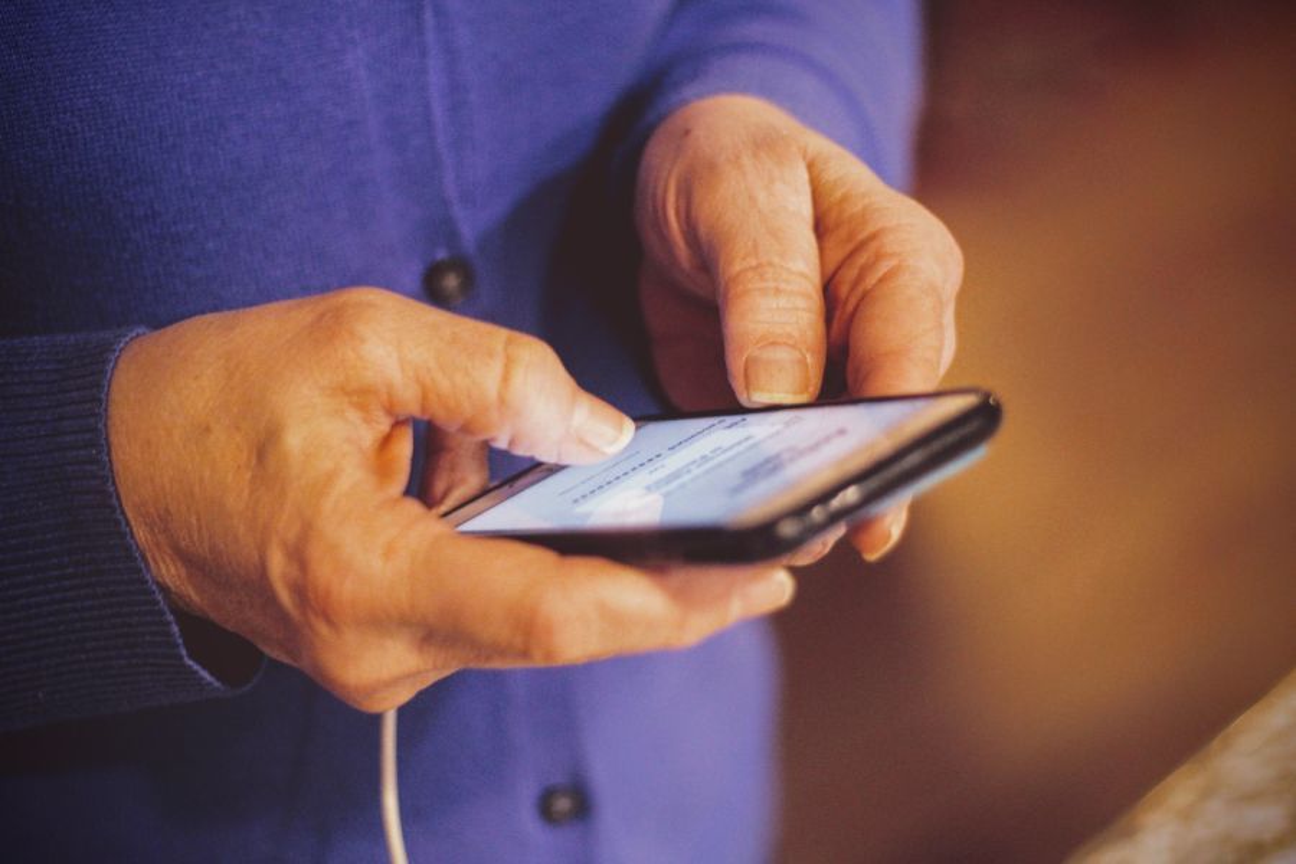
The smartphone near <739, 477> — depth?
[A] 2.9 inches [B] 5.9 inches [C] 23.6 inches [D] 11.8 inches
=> [D] 11.8 inches
